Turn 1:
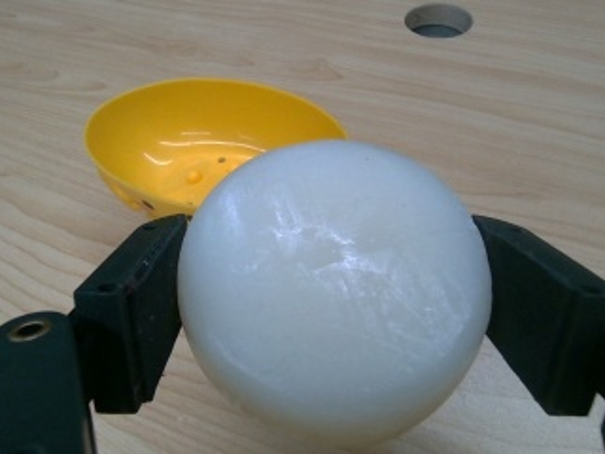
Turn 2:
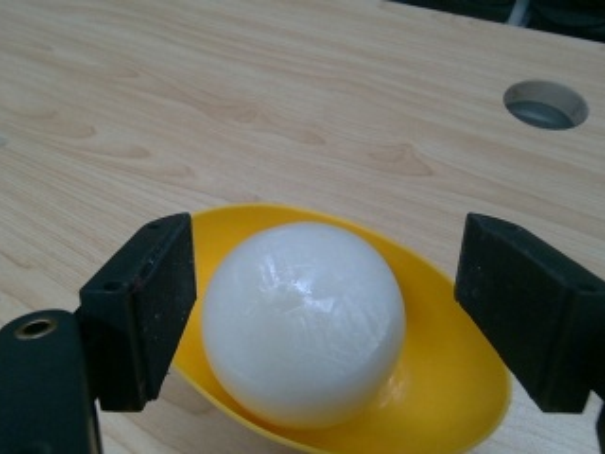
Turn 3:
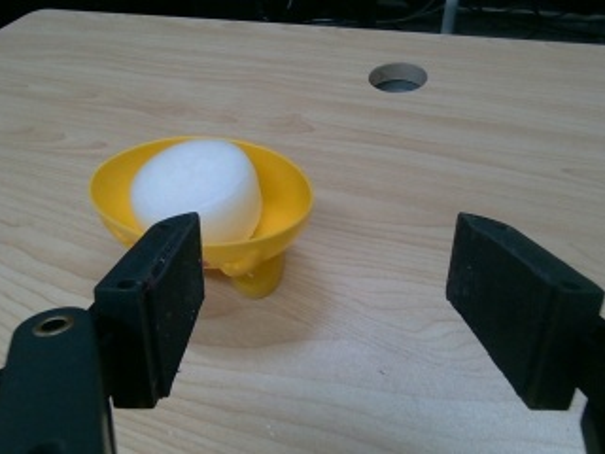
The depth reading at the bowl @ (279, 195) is 22.2 cm.
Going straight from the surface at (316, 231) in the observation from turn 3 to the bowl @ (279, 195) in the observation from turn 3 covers 4.4 cm.
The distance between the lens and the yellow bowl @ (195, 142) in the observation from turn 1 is 21.3 cm.
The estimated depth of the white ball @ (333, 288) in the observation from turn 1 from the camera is 7.2 cm.
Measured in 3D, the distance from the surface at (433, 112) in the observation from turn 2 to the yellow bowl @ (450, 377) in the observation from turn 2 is 18.7 cm.
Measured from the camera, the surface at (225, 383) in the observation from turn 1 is 7.2 cm away.
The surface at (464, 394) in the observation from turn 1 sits 16.2 cm from the camera.
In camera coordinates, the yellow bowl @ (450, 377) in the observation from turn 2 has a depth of 13.3 cm.
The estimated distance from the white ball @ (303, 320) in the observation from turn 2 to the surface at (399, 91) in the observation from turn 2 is 21.3 cm.
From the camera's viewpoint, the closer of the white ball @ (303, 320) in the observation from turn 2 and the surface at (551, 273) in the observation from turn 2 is the surface at (551, 273) in the observation from turn 2.
